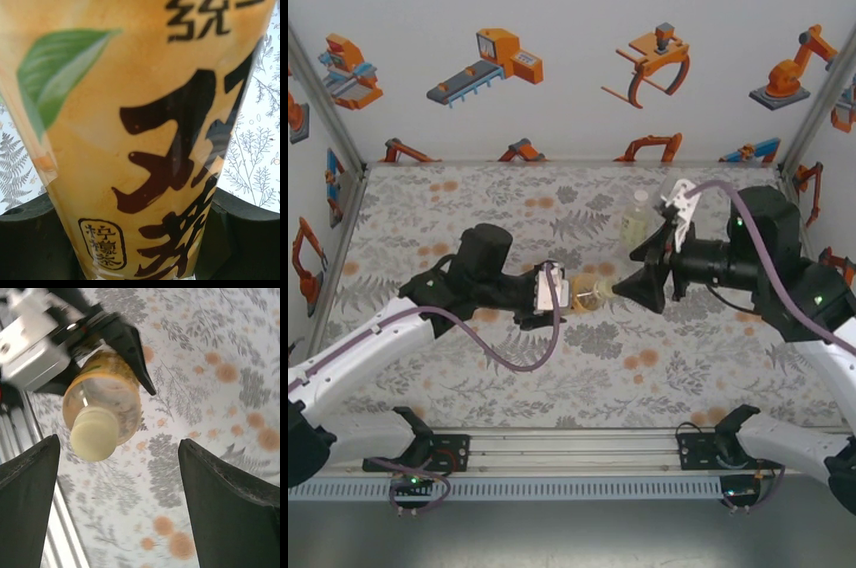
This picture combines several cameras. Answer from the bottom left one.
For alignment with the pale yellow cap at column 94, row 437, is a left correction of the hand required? yes
